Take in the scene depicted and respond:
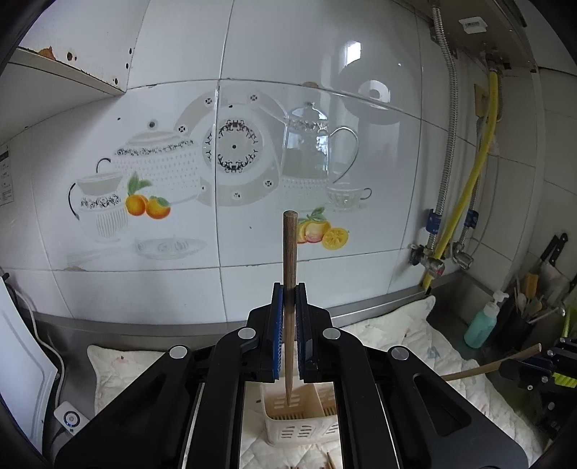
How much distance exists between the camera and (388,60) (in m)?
0.251

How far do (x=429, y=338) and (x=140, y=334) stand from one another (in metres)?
0.622

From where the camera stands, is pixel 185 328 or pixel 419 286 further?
pixel 419 286

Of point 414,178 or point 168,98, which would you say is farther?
point 414,178

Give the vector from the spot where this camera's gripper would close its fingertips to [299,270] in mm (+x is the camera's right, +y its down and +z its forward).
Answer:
(13, 24, 215)

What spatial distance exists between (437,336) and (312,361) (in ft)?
1.836

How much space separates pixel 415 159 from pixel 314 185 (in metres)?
0.202

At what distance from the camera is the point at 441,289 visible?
476mm

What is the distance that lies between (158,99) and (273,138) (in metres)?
0.158

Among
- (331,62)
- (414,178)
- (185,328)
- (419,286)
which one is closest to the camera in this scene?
(331,62)

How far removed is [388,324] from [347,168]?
33.6 cm

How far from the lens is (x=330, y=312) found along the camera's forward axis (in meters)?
0.388

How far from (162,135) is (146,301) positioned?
0.248 meters

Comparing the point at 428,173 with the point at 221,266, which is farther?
the point at 428,173

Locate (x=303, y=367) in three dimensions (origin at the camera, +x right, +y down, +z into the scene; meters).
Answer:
(0.005, 0.049, 0.069)

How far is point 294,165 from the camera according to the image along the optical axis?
0.920 feet

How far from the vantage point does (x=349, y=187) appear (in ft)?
1.038

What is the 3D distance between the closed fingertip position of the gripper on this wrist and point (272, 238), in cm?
18.4

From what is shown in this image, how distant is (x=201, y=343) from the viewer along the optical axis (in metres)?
0.314

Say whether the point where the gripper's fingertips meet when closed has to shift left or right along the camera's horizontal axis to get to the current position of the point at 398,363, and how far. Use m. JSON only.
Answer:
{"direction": "right", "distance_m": 0.037}

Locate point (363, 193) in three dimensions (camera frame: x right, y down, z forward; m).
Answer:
(0.113, -0.060, 0.327)

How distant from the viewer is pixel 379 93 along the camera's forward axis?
10.68 inches

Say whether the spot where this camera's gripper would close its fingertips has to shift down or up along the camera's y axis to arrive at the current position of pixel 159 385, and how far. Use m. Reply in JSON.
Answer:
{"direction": "down", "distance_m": 0.017}

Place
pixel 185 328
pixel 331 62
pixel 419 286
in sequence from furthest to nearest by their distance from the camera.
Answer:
pixel 419 286 > pixel 185 328 > pixel 331 62

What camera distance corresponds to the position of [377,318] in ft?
1.326

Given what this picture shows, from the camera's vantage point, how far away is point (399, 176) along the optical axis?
1.101 feet

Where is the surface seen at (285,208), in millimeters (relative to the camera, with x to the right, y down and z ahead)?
(-7, -33, 300)
